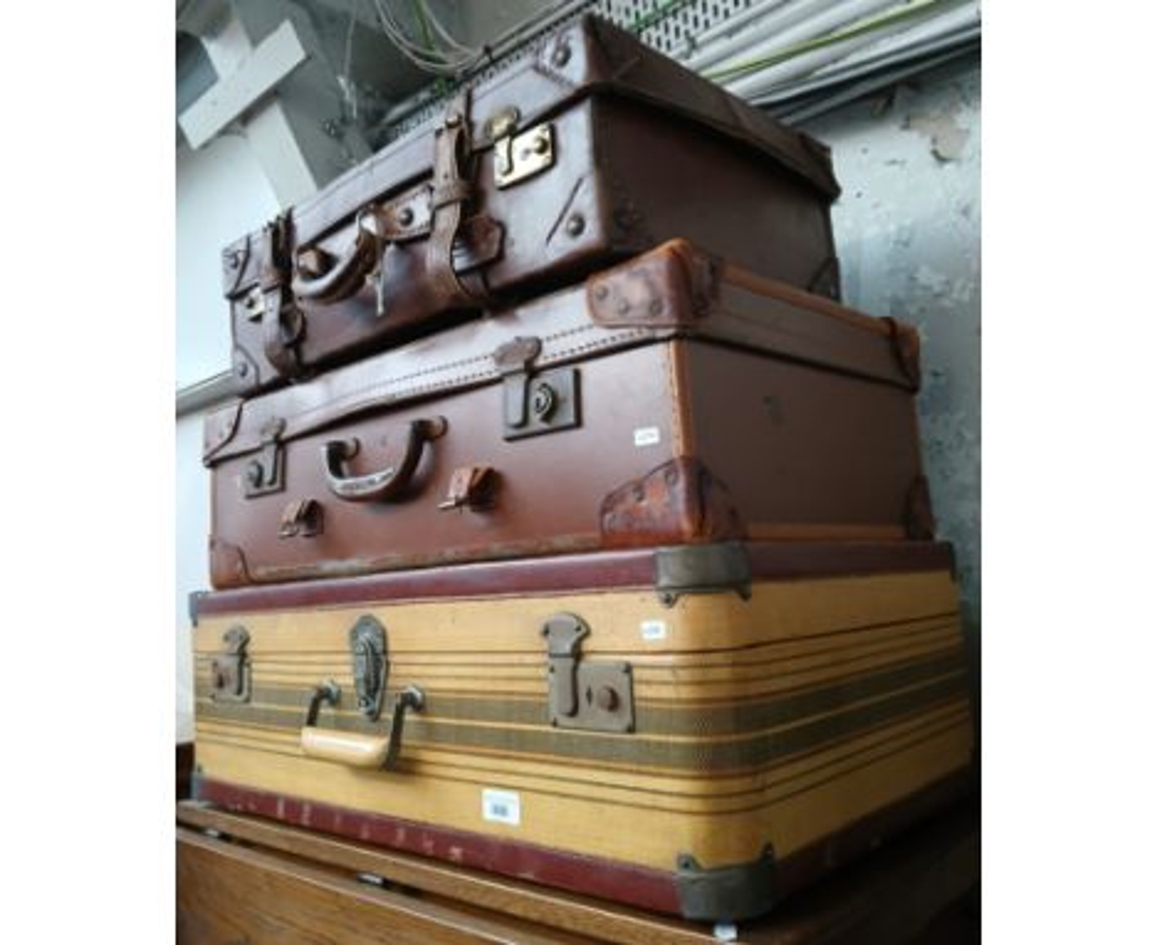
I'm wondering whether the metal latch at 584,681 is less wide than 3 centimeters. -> Nope.
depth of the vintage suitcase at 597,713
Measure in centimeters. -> 107.7 centimeters.
